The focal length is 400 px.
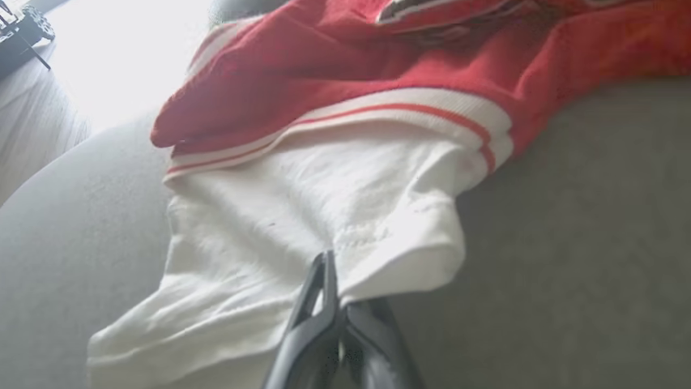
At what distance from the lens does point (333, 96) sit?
15.6cm

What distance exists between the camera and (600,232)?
10.9 centimetres

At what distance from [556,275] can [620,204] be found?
0.03 metres

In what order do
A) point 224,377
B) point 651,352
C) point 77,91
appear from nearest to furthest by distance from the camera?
point 651,352, point 224,377, point 77,91

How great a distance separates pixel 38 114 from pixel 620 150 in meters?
1.78

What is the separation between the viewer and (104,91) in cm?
131.6

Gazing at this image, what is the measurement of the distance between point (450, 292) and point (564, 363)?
32 millimetres

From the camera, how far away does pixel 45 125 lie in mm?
1315

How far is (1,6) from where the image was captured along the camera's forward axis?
183.8 centimetres

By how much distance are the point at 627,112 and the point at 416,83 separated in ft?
0.22

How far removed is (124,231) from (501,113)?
17.4cm

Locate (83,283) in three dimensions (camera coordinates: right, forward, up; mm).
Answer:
(-120, 176, -40)

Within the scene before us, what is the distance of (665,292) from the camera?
0.313ft

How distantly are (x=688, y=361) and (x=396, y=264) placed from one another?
2.72 inches

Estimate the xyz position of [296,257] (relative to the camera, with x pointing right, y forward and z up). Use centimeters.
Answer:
(-1.5, 11.9, -1.9)

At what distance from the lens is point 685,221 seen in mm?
103

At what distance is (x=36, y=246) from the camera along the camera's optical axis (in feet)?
0.72

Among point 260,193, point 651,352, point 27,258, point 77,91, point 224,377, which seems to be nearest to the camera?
point 651,352

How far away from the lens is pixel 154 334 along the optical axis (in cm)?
12.2

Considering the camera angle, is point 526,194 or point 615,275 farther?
point 526,194

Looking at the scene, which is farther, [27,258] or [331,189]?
[27,258]

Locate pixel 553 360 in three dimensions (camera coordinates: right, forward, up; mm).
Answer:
(50, 96, -40)

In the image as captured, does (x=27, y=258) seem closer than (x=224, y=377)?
No
